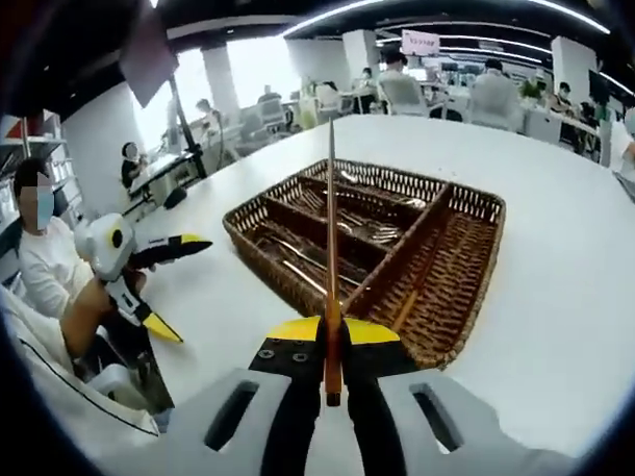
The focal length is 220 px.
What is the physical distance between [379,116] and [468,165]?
740 millimetres

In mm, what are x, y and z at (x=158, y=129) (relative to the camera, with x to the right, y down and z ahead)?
(-2470, -1594, 2417)

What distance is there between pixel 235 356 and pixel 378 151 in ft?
1.862

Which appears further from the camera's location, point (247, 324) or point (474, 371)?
point (247, 324)

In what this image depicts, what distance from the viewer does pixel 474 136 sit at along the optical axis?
56.8 centimetres

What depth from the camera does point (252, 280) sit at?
11.38 inches

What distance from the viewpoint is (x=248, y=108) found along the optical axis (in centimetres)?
278.5

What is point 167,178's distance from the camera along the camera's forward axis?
6.059ft

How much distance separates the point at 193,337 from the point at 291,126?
386.5cm

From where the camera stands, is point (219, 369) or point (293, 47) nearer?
point (219, 369)

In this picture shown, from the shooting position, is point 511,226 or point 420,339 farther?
point 511,226

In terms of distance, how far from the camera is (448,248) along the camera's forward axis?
0.805 feet

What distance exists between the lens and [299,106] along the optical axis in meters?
3.307

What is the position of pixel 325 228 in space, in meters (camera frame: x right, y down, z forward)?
(0.010, -0.012, 0.278)

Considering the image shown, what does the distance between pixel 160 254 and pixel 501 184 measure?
2.062ft

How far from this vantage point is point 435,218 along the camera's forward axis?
10.51 inches

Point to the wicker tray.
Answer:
[467,304]

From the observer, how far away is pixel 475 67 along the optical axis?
7.515 ft

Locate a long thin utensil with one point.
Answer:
(331, 252)
